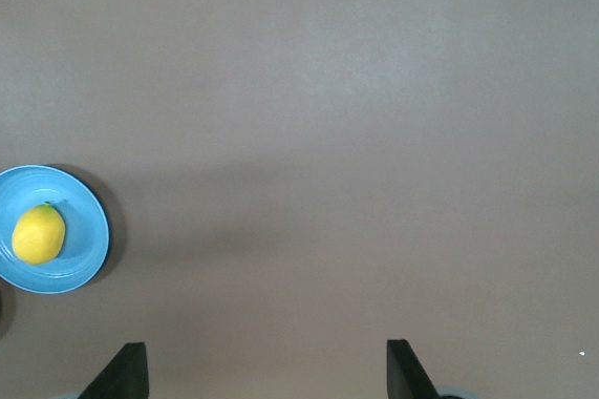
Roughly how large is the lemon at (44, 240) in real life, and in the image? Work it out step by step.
True size ≈ 7.0 cm
Edge pixels: (20, 217), (58, 254)
Size in the image = √((58 - 20)² + (254 - 217)²) = 53 px
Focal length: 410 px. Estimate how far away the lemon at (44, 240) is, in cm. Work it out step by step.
Depth = focal length · true size / size in the image = 410 · 7.0 / 53 = 54.2 cm
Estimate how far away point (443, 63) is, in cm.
56.7
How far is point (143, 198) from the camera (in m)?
0.61
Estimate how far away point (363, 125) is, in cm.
58.5
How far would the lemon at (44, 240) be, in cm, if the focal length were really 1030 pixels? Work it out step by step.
Depth = focal length · true size / size in the image = 1030 · 7.0 / 53 = 136.0 cm
